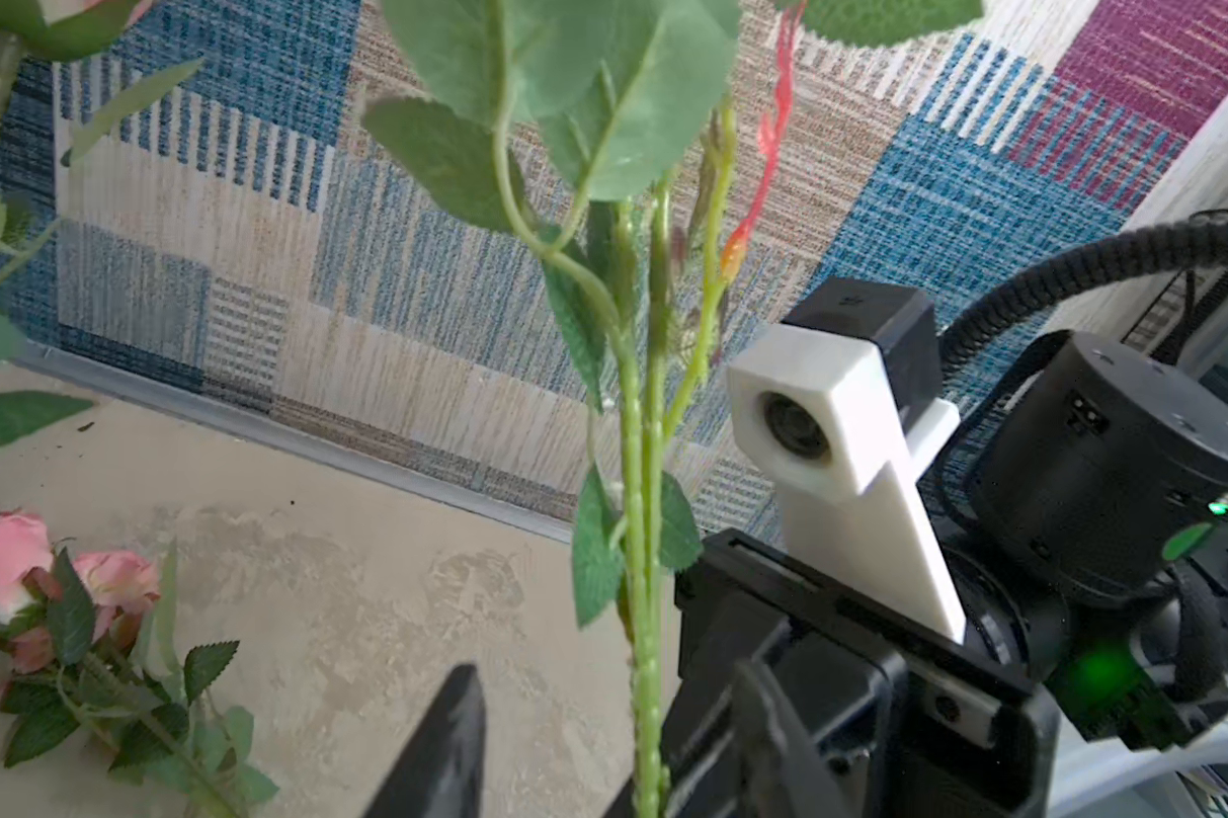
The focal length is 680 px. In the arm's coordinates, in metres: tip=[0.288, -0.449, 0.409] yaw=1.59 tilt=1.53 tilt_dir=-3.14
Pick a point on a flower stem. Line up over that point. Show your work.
Flower stem: pixel (5, 47)
Where the gripper would land: below the image
Gap right in the image ≈ -0.172 m
Gap up in the image ≈ 0.131 m
Image right, in the arm's axes = (cos(yaw), sin(yaw)) = (cos(1.59), sin(1.59)) = (-0.019, 1.000)
Image up, in the arm's axes = (-sin(yaw), cos(yaw)) = (-1.000, -0.019)
Move = gap right × image right + gap up × image up = -0.172 × (-0.019, 1.000) + 0.131 × (-1.000, -0.019) = (-0.128, -0.174) m
Target = tip + move = (0.288, -0.449) + (-0.128, -0.174) = (0.160, -0.623) m
Distance to move = √((-0.128)² + (-0.174)²) = 0.216 m
Lined up to begin with (within 0.02 m)? 0.216 ≥ 0.02, so no
